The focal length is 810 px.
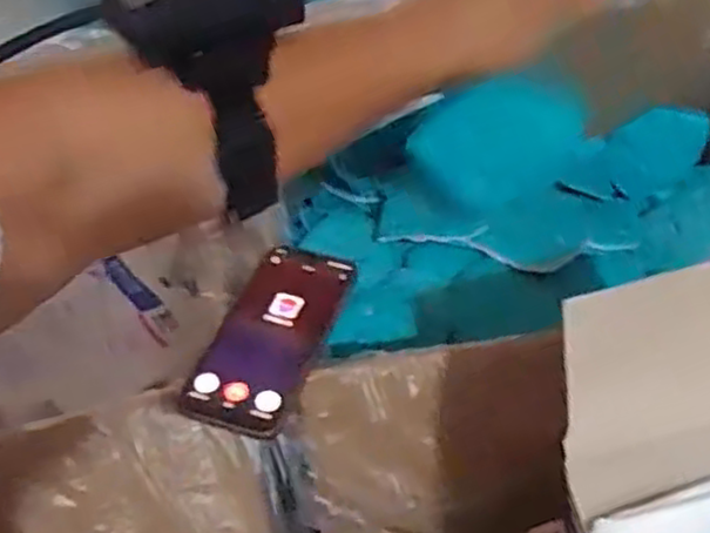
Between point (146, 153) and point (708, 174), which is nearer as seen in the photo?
point (146, 153)

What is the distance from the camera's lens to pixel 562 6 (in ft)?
2.905

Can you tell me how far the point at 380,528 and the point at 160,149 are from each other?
0.413 metres

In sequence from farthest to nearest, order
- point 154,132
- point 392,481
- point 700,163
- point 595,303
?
point 700,163 > point 392,481 > point 595,303 > point 154,132

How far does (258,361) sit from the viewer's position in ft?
1.849

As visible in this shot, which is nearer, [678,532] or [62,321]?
[678,532]

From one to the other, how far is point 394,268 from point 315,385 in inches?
8.70

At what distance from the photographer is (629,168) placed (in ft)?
3.310

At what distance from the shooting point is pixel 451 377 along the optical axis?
1.894ft

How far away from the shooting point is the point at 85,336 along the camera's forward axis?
69.6cm

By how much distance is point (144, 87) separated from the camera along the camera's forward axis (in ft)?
0.965

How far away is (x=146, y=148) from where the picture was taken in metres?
0.299

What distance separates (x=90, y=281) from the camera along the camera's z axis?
69.1 cm

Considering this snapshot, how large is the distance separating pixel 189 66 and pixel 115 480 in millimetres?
341

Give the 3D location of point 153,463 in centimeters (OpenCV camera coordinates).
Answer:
(-13.6, 13.3, 55.4)

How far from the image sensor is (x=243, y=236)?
0.630m

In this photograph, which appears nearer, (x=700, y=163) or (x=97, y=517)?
(x=97, y=517)

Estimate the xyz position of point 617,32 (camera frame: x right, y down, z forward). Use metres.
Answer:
(0.300, -0.267, 0.914)

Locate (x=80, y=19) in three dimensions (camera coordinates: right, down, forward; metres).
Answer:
(-0.093, -0.084, 0.281)

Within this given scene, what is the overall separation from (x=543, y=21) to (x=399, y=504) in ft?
1.846

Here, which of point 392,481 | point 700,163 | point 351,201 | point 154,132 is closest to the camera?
point 154,132

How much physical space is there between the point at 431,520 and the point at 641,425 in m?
0.294

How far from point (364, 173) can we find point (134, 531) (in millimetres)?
445
